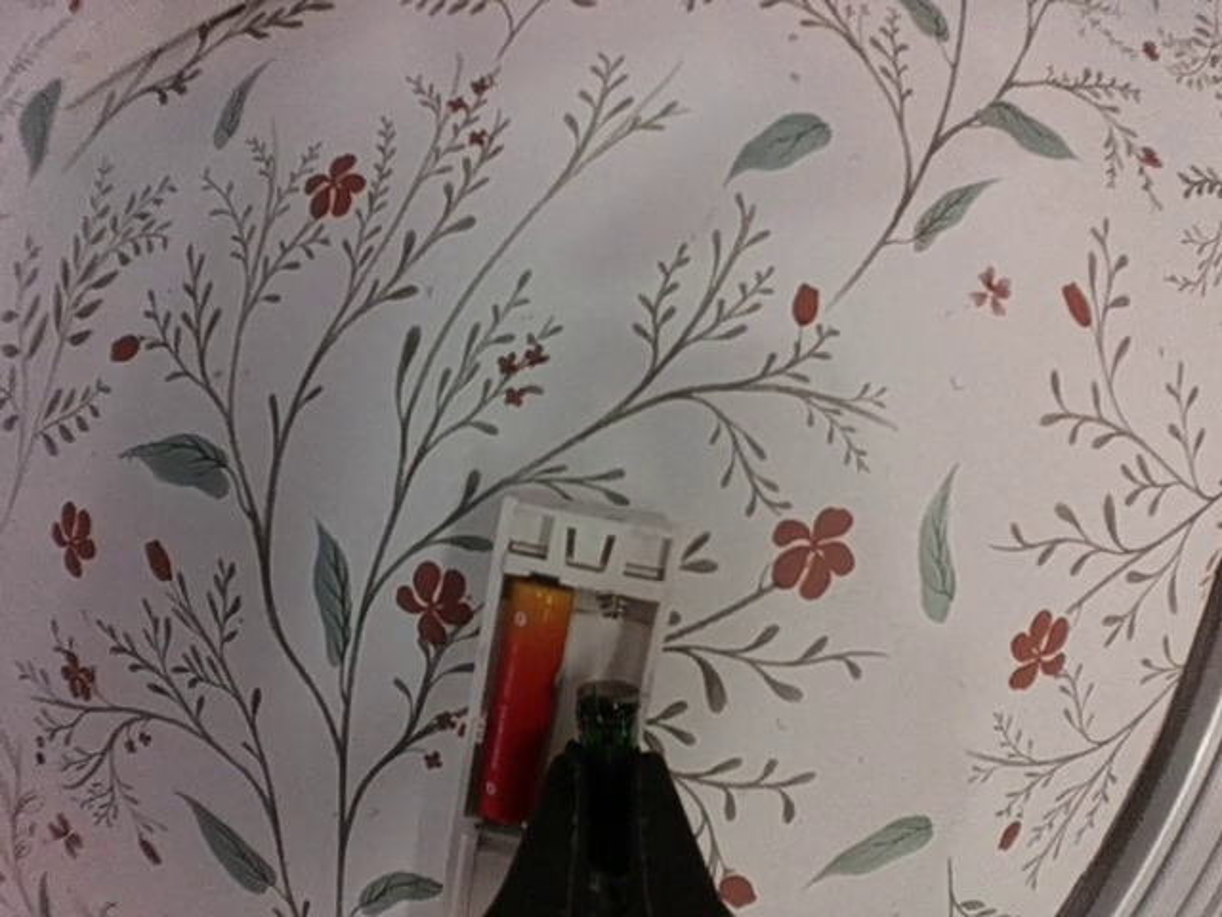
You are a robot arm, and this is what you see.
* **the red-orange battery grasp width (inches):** 0.4
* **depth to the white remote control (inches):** 3.9
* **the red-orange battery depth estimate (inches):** 3.9
